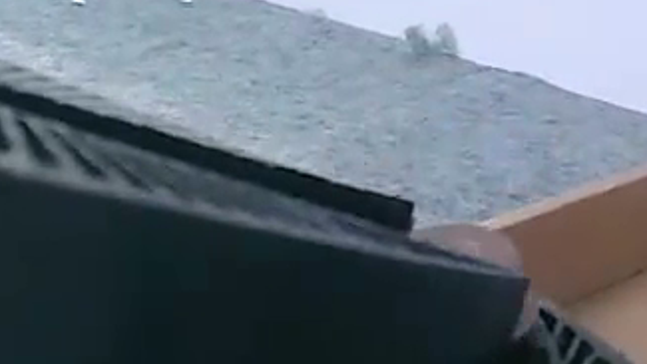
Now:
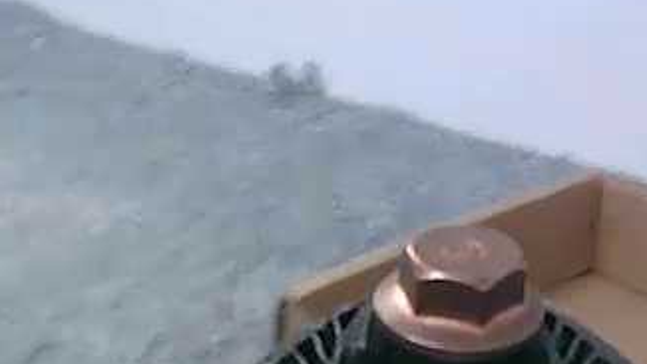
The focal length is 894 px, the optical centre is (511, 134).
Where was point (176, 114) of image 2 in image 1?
[320, 70]
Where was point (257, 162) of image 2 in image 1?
[399, 118]
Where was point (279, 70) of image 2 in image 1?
[415, 32]
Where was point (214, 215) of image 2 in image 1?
[362, 166]
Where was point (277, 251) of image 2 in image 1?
[423, 202]
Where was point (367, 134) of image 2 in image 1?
[501, 96]
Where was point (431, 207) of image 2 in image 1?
[566, 169]
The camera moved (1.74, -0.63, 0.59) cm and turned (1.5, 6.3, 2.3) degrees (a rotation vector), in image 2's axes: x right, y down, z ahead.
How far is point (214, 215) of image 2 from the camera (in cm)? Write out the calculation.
In image 1: (362, 166)
Lens distortion: small
Without the rotation = (362, 166) rotated by (-1.5, -6.3, -2.3) degrees = (260, 199)
Shift in x = 260 - 214 = 46 px
Pixels from centre = 260 - 511 = -251 px
Depth = (focal length * move right - pixels from centre * move ahead) / shift = (894 * 1.74 - (-251) * 0.59) / 46 = (1555.56 - (-148.09)) / 46 = 1703.65 / 46 = 37.0 cm
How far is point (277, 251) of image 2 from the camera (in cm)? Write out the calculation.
In image 1: (423, 202)
Lens distortion: small
Without the rotation = (423, 202) rotated by (-1.5, -6.3, -2.3) degrees = (325, 233)
Shift in x = 325 - 277 = 48 px
Pixels from centre = 325 - 511 = -186 px
Depth = (focal length * move right - pixels from centre * move ahead) / shift = (894 * 1.74 - (-186) * 0.59) / 48 = (1555.56 - (-109.74)) / 48 = 1665.3 / 48 = 34.7 cm
